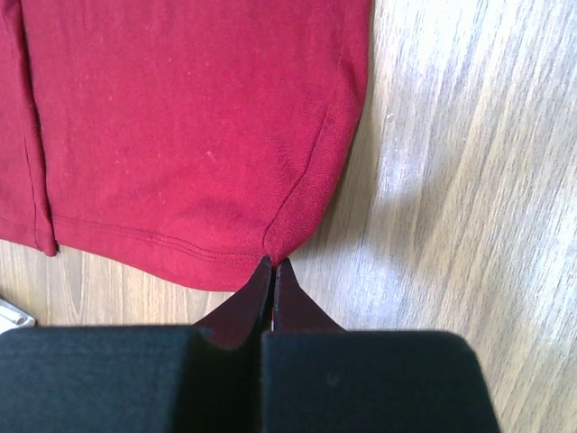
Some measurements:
Report the depth value at pixel column 160, row 69. [centimetres] Return JSON.
Answer: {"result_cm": 22.7}
farther from camera: pixel column 163, row 25 or pixel column 537, row 338? Return JSON.
Answer: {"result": "pixel column 163, row 25"}
Work out whether pixel column 88, row 127 or pixel column 312, row 100 is the more distant one. Return JSON.
Answer: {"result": "pixel column 88, row 127"}
How far away from the viewer does pixel column 397, row 85 sit in centimetres? Return JSON.
Answer: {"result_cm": 16.4}
depth from camera for pixel column 184, row 154
[centimetres] Return JSON.
Answer: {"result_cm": 22.9}
In the actual world, pixel column 160, row 69 is how far from pixel column 312, row 100 in centimetres? Return JSON.
Answer: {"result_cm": 11.2}
